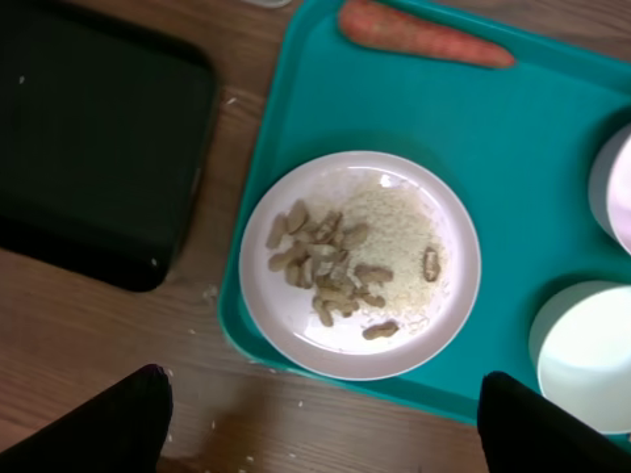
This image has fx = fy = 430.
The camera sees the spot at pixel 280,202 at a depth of 0.335 metres.
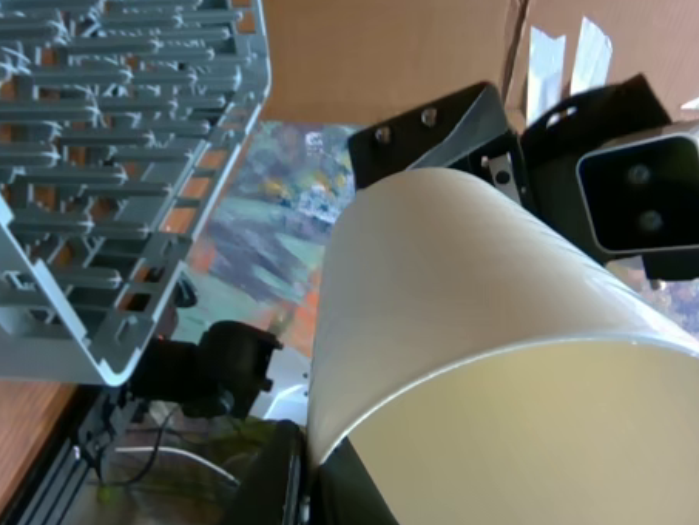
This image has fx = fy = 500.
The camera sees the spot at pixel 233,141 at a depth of 0.559 metres.
